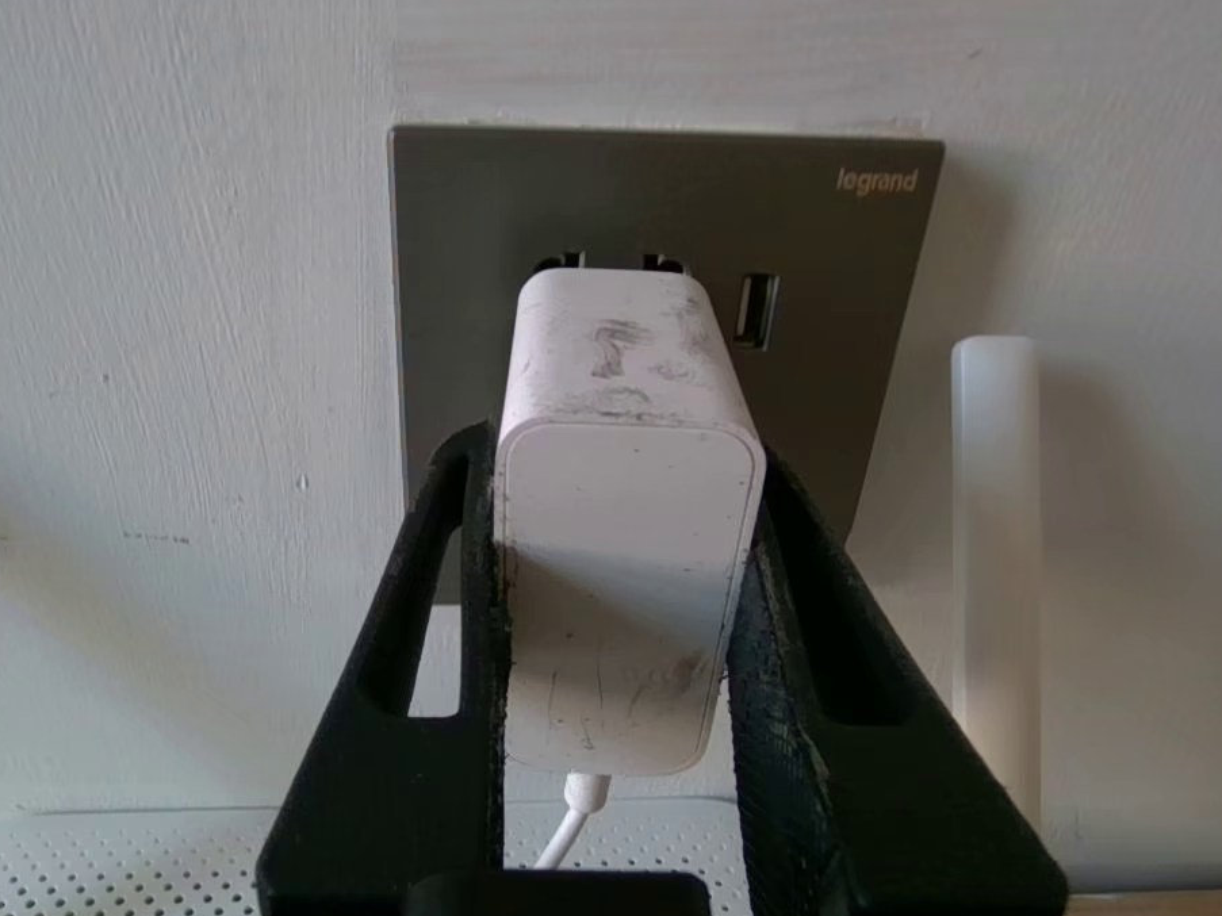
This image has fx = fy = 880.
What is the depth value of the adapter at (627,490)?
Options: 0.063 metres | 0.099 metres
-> 0.099 metres
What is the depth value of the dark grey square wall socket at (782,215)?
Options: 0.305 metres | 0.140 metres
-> 0.140 metres
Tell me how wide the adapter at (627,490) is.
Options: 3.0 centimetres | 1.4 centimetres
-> 3.0 centimetres
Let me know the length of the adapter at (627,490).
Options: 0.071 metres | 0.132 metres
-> 0.071 metres
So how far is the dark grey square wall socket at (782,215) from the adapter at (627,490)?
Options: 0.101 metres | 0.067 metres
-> 0.067 metres
